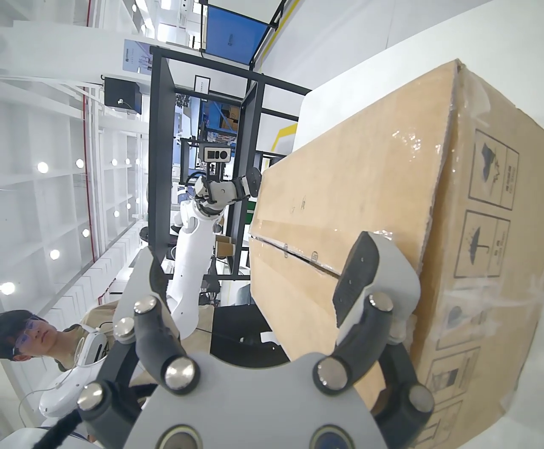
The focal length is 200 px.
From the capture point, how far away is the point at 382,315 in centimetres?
6.7

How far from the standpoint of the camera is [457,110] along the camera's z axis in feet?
0.26

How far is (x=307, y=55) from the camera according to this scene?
1.94 m

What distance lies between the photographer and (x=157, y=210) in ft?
2.42

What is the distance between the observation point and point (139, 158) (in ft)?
16.16

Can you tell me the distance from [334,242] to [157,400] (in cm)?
12.7

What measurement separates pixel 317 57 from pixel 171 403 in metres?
2.37

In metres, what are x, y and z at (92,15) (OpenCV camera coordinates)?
(-2.740, -3.282, 2.785)

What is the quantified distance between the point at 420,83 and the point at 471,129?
0.04 meters

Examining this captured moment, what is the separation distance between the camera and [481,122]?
8.1cm

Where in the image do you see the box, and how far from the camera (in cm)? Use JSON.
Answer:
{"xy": [360, 191], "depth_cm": 12.8}

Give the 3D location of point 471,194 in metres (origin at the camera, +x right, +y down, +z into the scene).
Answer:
(0.086, -0.012, 0.081)

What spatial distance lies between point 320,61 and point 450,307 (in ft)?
7.32

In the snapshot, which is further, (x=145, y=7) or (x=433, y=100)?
(x=145, y=7)

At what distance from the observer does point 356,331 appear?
67 millimetres

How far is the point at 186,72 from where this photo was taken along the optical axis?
10.931 feet

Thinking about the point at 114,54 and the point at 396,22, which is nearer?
the point at 396,22

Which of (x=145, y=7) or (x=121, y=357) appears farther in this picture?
(x=145, y=7)
